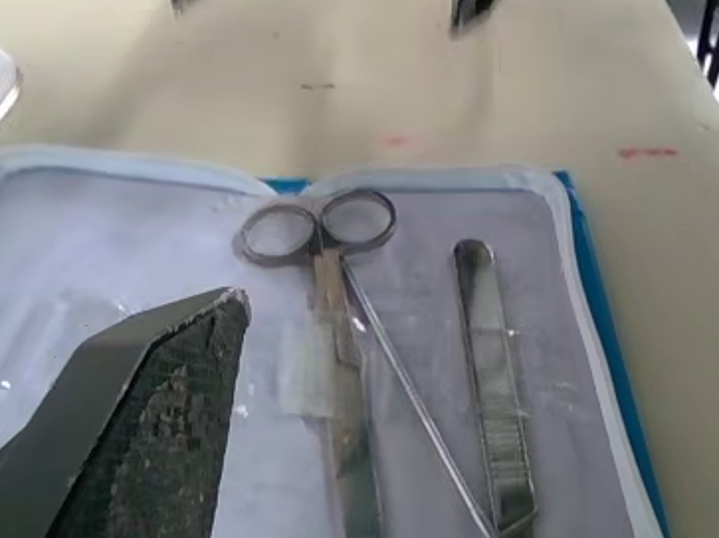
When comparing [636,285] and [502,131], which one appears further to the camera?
[502,131]

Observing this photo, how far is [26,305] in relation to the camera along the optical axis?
0.200 m

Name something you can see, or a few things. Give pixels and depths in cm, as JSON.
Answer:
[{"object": "scissors", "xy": [418, 404], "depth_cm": 17.0}]

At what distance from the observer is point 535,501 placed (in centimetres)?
14.9

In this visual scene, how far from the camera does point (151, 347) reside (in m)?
0.076

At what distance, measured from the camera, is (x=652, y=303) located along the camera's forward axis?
198 millimetres

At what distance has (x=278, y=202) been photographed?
0.229 m

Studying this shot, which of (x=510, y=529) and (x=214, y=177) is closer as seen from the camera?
(x=510, y=529)

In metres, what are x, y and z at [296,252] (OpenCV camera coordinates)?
(-0.017, -0.005, 0.212)

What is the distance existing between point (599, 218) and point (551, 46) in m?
0.121

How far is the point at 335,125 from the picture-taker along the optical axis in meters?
0.278

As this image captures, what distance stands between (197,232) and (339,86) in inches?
4.23

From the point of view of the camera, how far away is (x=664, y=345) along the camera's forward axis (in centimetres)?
18.7

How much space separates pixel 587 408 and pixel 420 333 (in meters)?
0.043

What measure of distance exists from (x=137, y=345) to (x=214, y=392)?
0.017 m

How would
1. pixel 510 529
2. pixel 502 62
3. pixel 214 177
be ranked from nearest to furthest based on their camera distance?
pixel 510 529 → pixel 214 177 → pixel 502 62

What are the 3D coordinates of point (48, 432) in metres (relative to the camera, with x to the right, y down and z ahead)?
(-0.025, 0.013, 0.067)

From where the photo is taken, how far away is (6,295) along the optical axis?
20.3cm
